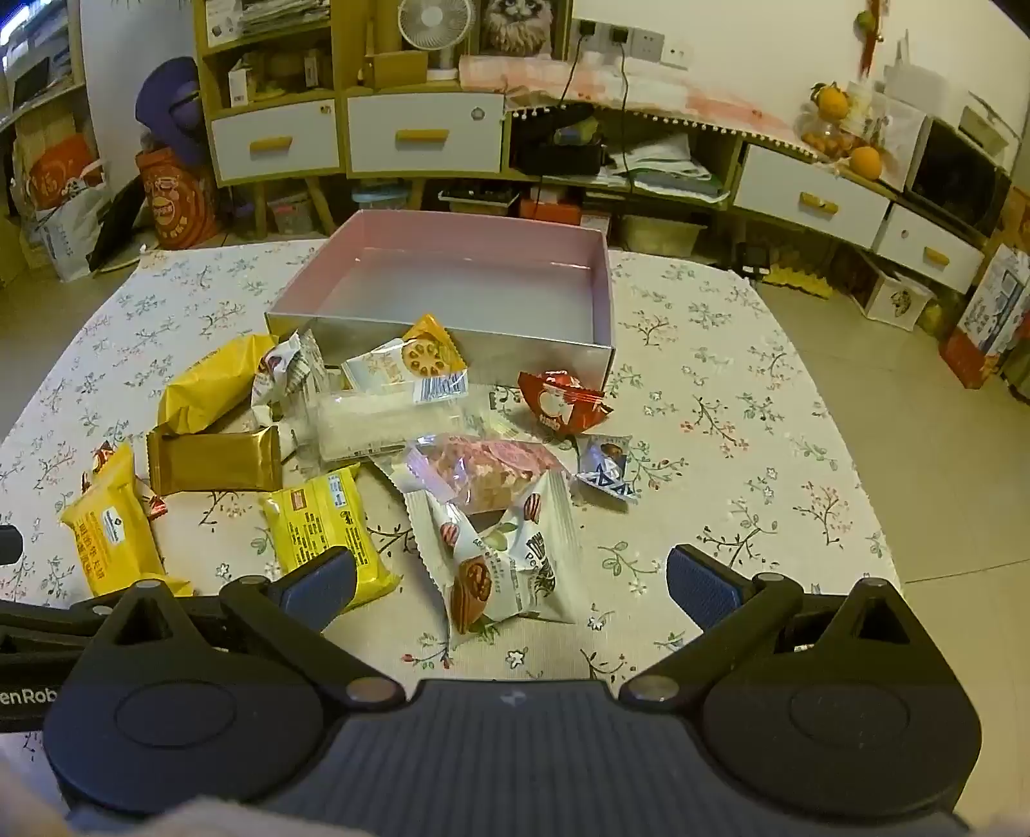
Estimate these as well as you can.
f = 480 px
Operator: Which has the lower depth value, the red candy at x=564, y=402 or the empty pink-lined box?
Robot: red candy
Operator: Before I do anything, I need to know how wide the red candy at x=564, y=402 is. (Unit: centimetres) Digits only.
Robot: 3.5
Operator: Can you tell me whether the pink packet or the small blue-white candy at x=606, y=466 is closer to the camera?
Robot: pink packet
